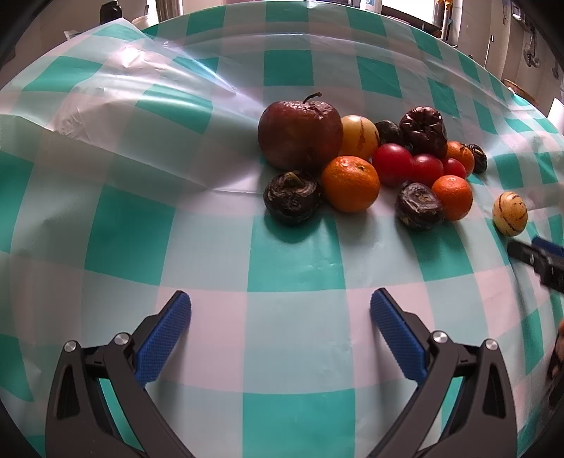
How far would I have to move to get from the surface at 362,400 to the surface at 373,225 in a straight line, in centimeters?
A string stretched from the surface at 362,400 to the surface at 373,225 would measure 11.4 cm.
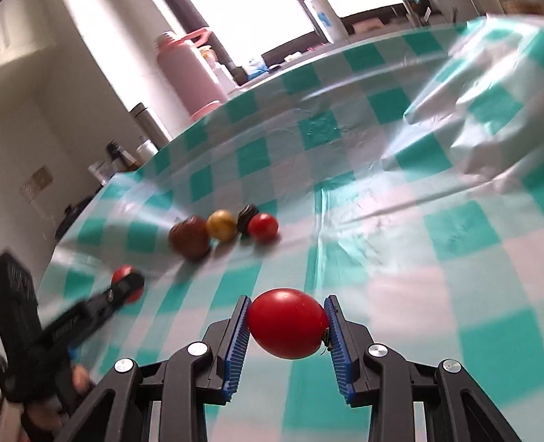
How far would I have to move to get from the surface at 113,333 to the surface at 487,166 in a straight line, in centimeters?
A string stretched from the surface at 113,333 to the surface at 487,166 would measure 55.8 cm.
